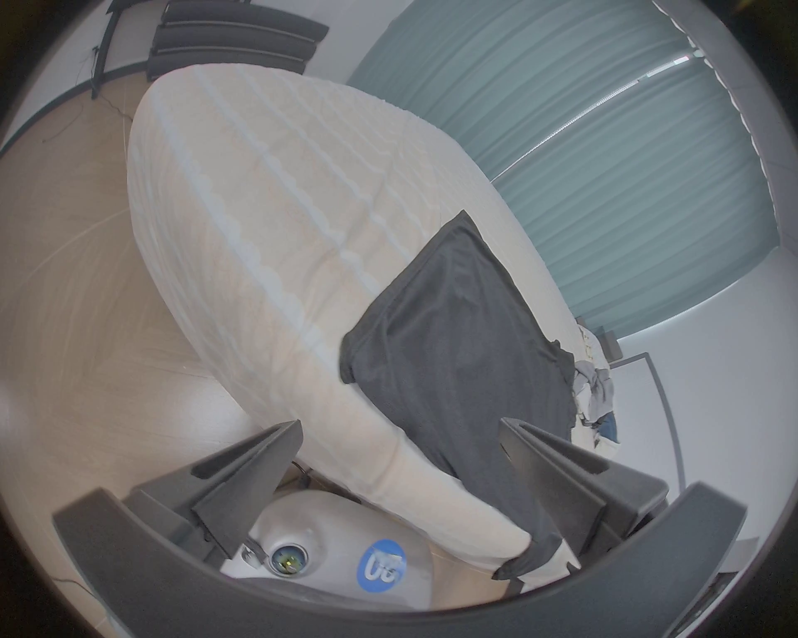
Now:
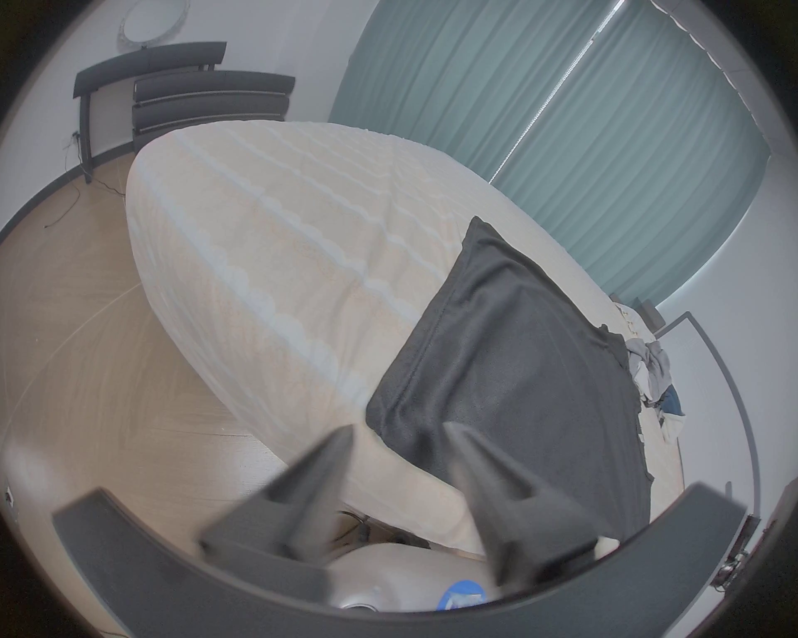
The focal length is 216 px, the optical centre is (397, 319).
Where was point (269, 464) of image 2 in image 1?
[223, 408]
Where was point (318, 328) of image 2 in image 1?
[293, 284]
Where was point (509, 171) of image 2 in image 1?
[514, 175]
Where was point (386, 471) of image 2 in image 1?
[328, 414]
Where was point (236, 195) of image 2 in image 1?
[242, 147]
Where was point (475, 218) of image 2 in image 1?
[462, 212]
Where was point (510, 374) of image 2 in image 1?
[451, 358]
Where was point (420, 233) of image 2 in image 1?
[403, 217]
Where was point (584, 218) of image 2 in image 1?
[572, 240]
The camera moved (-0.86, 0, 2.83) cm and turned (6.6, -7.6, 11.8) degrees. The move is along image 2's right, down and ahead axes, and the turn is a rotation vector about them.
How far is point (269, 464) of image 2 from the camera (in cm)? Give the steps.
Match in image 1: (223, 408)
Lens distortion: too large to triangulate
Estimated depth ≈ 35.8 cm
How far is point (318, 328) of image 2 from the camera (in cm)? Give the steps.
Match in image 1: (293, 284)
Lens distortion: small
With the camera's turn undone = (293, 284) rotated by (-6.6, 7.6, -11.8) degrees = (325, 328)
Shift in x = 325 - 318 = 7 px, too small to triangulate
Estimated depth ≈ 13.4 cm
